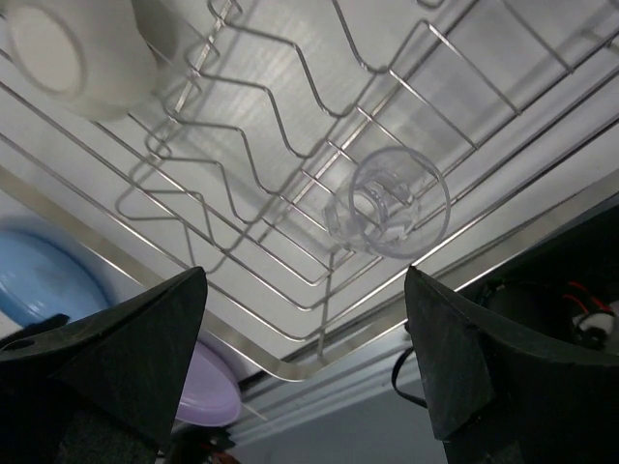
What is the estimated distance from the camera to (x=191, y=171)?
33.4cm

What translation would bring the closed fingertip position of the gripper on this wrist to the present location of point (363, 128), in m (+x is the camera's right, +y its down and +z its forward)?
(0.038, -0.092, 0.123)

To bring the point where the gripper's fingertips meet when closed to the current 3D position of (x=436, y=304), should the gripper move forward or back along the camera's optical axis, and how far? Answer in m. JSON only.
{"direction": "back", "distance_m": 0.041}

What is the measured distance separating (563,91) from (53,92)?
323mm

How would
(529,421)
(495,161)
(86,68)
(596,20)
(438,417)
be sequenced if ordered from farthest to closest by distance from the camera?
(495,161), (86,68), (596,20), (438,417), (529,421)

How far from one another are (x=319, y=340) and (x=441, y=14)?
0.32 meters

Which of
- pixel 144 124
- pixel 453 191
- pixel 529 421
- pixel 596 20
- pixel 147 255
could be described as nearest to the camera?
pixel 529 421

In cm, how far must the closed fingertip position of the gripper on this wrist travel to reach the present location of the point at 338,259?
19.9

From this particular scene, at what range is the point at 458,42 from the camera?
0.744 ft

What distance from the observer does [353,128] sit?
0.27 metres

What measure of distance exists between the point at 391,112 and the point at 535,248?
151 millimetres

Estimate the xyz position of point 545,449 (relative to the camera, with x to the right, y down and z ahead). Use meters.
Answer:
(0.037, 0.036, 0.061)

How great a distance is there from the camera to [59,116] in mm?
339

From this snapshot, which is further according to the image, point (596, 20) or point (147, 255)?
point (147, 255)

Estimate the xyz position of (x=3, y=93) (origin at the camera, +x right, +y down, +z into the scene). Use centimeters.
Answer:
(-28.4, -12.4, 34.1)

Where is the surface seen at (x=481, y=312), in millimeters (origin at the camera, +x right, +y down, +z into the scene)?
(43, 21, 98)

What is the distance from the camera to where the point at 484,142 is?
0.26 metres

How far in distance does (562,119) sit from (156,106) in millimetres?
294

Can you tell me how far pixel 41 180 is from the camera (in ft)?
1.29

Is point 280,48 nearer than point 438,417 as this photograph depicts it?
No

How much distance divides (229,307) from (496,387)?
0.39 meters

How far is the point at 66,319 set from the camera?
40.0 centimetres

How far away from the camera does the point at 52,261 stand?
1.515ft

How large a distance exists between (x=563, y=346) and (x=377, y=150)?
0.22 metres

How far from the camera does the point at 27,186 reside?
247mm

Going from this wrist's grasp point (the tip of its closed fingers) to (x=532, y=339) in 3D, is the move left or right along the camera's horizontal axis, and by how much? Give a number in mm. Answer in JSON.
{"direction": "right", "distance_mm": 51}
